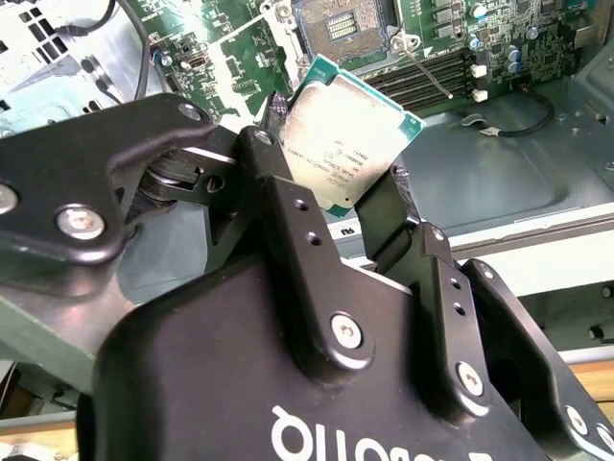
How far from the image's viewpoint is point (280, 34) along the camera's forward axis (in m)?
0.27

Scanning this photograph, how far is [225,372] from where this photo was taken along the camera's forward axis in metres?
0.06

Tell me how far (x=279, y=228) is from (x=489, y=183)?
21.1 cm

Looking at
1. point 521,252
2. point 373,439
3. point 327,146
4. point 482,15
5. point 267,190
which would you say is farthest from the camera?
point 482,15

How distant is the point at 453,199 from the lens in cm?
24.8

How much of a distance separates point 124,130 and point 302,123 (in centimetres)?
6.8

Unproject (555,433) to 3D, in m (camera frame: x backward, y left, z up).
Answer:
(-0.082, -0.055, -0.045)

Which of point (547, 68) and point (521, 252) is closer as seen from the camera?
point (521, 252)

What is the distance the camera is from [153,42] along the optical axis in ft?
0.93

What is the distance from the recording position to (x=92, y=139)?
0.256ft

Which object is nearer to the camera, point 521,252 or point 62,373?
point 62,373

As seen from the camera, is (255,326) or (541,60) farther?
(541,60)

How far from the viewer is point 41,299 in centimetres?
6.1

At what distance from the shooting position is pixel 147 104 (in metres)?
0.10

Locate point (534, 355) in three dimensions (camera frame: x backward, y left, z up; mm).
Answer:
(-99, -60, -33)

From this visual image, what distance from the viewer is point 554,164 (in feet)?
0.79

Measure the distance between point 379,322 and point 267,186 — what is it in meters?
0.04

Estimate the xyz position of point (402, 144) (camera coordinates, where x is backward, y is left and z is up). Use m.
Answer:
(-0.145, -0.037, 0.032)

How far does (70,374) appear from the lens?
0.06 meters

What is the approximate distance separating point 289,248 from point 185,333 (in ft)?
0.09

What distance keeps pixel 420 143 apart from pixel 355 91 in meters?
0.19

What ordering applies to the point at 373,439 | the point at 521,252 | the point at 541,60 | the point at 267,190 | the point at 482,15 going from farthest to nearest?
the point at 541,60, the point at 482,15, the point at 521,252, the point at 267,190, the point at 373,439

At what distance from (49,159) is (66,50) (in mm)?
285
